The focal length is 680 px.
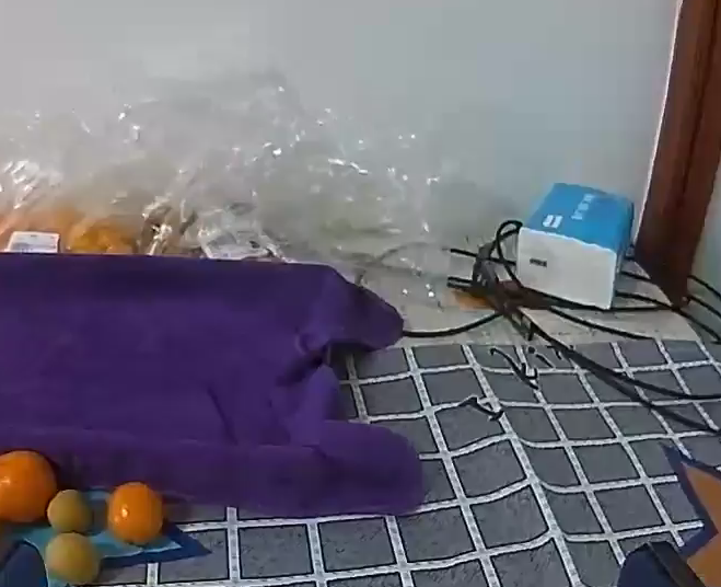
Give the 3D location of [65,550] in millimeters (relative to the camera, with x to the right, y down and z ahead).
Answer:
(-144, 123, 290)

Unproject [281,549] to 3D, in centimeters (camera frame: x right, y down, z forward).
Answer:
(-4.0, 13.1, 32.9)

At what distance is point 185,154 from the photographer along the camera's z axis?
0.585 m

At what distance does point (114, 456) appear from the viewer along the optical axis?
0.340 m

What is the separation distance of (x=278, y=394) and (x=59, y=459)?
0.143m

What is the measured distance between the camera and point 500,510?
0.352m

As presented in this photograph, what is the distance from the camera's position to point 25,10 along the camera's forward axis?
1.766 feet

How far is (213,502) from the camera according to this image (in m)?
0.348

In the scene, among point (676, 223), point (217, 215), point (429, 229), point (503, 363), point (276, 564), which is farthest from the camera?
point (676, 223)

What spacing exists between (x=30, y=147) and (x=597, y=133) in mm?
558

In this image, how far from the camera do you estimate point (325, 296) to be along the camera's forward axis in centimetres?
48.6

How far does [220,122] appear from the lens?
59.1 centimetres

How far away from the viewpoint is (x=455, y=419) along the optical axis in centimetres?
41.4

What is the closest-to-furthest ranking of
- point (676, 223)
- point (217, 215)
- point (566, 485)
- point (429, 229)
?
point (566, 485)
point (217, 215)
point (429, 229)
point (676, 223)

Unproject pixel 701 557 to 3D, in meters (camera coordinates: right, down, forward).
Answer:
(0.195, 0.144, 0.325)

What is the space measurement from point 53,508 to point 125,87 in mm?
415

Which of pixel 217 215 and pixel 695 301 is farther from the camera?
pixel 695 301

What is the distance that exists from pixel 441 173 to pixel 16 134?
0.384m

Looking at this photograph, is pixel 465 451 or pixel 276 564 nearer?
pixel 276 564

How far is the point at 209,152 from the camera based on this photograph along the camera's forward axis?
587 millimetres

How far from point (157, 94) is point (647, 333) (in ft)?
1.584

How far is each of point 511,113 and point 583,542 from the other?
1.461 feet

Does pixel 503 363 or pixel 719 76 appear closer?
pixel 503 363
